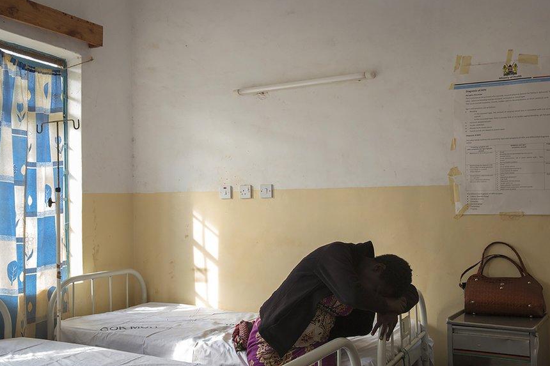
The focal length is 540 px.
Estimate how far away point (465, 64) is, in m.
3.537
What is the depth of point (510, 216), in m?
3.416
